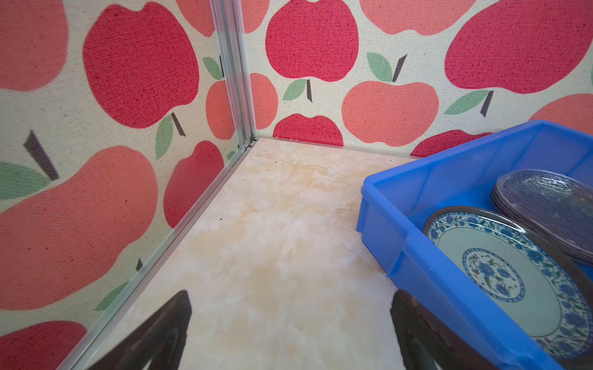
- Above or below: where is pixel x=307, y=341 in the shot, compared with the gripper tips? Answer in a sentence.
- In the shot, pixel x=307, y=341 is below the gripper tips.
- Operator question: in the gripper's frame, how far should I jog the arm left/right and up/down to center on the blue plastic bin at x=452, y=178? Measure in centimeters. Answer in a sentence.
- The gripper should go 23.9 cm to the right and 4.5 cm down.
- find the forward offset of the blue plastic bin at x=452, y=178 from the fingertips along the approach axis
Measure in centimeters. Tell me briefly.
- I'd say 21.0 cm.
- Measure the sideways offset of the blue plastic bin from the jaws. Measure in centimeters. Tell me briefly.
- 23.9 cm to the right.
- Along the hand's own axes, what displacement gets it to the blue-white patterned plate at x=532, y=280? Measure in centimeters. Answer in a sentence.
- Move the gripper 25.7 cm to the right, 10.0 cm down and 8.8 cm forward.
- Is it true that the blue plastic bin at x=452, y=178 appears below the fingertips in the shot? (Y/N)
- N.
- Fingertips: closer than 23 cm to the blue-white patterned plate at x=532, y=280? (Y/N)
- N.
